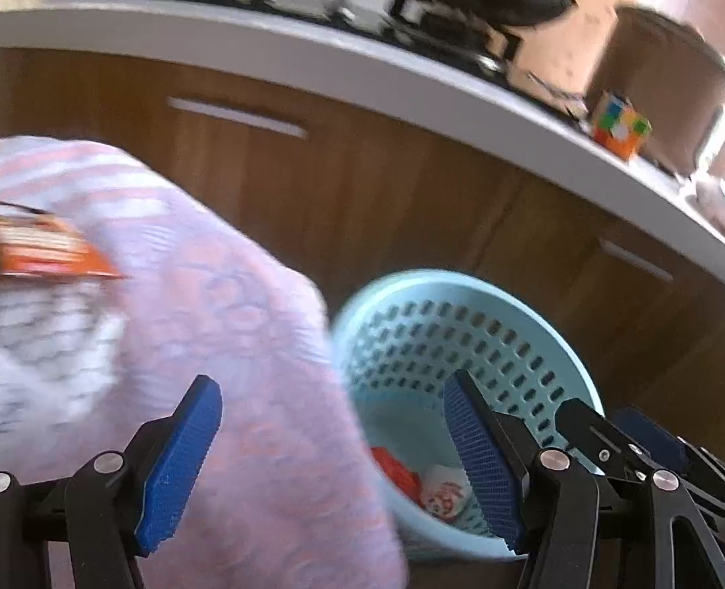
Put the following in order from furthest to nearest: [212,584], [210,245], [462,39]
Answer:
1. [462,39]
2. [210,245]
3. [212,584]

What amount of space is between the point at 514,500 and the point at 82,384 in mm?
177

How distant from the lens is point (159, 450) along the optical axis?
0.076 metres

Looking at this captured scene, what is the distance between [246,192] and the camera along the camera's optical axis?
432 mm

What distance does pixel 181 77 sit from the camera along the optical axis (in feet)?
1.108

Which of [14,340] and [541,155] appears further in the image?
[541,155]

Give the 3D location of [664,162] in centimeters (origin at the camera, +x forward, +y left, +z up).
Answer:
(49.5, -48.4, 19.9)

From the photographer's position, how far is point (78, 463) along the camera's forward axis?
13.8 centimetres

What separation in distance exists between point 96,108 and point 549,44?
0.841 m

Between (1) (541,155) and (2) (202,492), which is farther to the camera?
(1) (541,155)

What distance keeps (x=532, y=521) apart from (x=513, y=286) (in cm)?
45.2

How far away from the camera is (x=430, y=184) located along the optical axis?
40.5 cm

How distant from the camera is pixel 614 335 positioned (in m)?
0.525

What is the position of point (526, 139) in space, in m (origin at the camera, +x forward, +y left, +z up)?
(0.345, -0.157, 0.143)

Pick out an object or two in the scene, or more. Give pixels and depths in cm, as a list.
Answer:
- pink-clothed table (228,303): 23.1 cm
- orange wrapper (1,250): 12.4 cm

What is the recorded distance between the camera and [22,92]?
1.106 ft

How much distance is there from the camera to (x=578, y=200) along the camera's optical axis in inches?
15.50

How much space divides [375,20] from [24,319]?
553 mm
